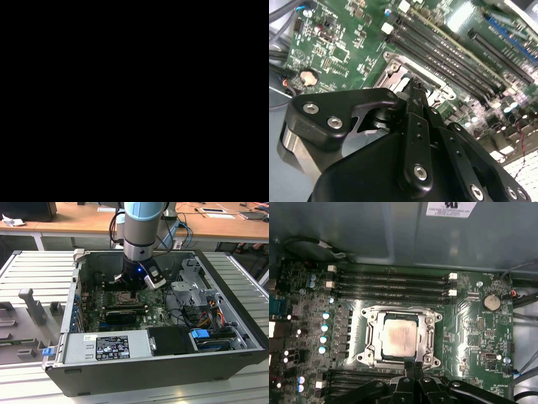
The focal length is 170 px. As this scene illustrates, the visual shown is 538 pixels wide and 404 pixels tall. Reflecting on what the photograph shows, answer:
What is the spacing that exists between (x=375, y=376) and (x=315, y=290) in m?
0.131

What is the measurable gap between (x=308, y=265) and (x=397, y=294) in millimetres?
117

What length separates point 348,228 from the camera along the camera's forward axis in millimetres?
146

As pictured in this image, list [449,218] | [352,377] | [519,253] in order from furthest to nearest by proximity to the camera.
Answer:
[352,377]
[519,253]
[449,218]

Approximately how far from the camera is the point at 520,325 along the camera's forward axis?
225 mm

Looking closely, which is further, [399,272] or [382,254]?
[399,272]

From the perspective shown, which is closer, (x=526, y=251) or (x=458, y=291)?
(x=526, y=251)

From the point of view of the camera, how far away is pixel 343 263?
217mm

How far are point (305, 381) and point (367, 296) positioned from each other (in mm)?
125

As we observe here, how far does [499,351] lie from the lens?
207 mm

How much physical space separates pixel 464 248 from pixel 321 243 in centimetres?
14.7

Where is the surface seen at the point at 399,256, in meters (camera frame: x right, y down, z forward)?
(-0.004, -0.056, 0.195)

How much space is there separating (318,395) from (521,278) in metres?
0.297

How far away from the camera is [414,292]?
8.37 inches

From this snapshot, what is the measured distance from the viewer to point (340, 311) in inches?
8.28

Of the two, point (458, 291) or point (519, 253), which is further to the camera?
point (458, 291)

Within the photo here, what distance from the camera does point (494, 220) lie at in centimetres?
11.8

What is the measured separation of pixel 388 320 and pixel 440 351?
7.5 centimetres

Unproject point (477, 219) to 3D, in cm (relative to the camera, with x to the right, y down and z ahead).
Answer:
(5.4, -6.1, 11.9)

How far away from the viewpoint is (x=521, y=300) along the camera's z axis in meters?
0.223

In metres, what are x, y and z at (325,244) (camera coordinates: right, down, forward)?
(-0.082, -0.065, 0.178)

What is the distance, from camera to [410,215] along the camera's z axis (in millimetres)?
120

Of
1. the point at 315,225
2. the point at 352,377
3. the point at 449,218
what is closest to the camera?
the point at 449,218
